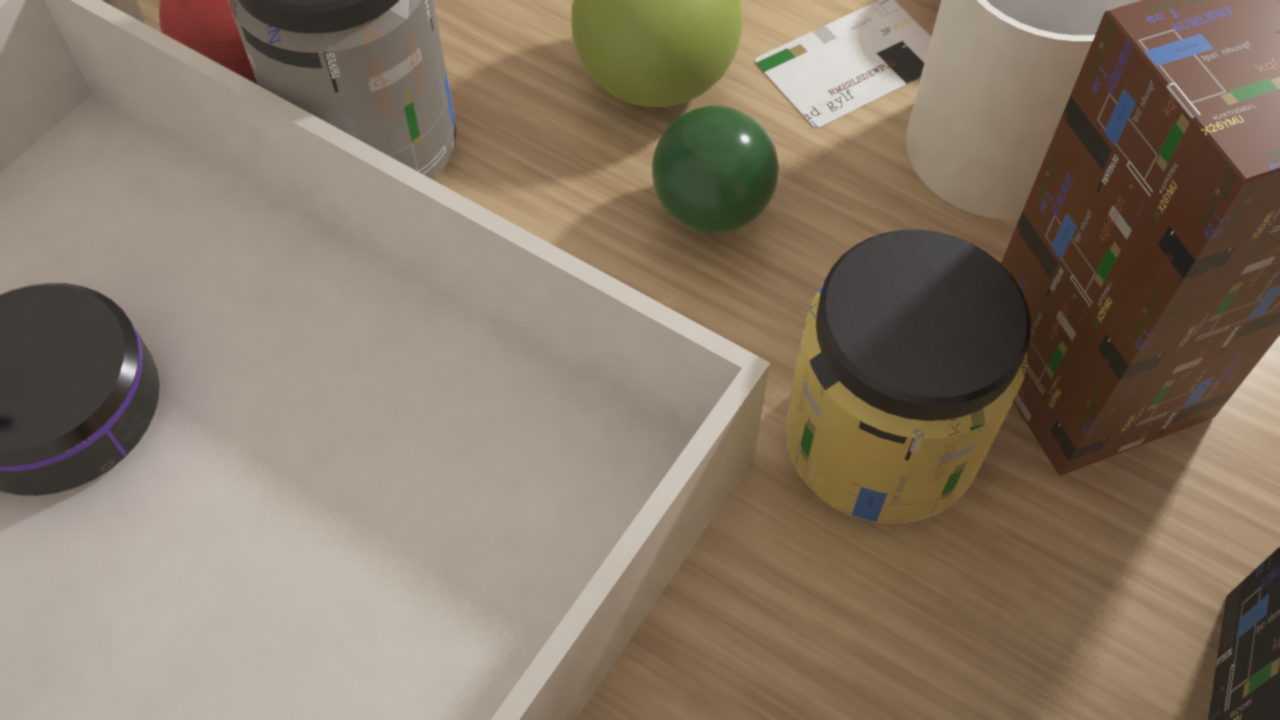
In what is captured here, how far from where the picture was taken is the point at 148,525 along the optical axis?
0.514 m

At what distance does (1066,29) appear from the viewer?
1.960 ft

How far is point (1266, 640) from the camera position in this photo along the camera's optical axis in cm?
44.3

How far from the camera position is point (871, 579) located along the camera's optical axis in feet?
1.659

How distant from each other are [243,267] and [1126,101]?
0.376 metres

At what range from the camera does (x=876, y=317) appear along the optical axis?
452mm

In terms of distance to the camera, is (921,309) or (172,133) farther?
(172,133)

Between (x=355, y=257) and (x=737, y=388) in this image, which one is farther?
(x=355, y=257)

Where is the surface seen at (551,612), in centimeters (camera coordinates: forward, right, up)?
(49.5, -3.4, -9.7)

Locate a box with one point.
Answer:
[1153,229]

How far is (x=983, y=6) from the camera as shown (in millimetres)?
511

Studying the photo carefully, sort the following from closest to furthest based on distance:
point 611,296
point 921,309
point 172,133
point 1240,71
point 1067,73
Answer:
point 1240,71
point 921,309
point 611,296
point 1067,73
point 172,133

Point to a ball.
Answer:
(715, 169)

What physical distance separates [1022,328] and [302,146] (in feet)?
0.985

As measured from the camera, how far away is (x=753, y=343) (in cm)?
56.2

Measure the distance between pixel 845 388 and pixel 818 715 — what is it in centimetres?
12.4

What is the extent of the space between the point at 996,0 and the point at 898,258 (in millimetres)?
195

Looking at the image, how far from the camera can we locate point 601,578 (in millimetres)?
426

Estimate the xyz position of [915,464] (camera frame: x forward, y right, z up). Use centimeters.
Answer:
(46.7, 10.0, -3.8)
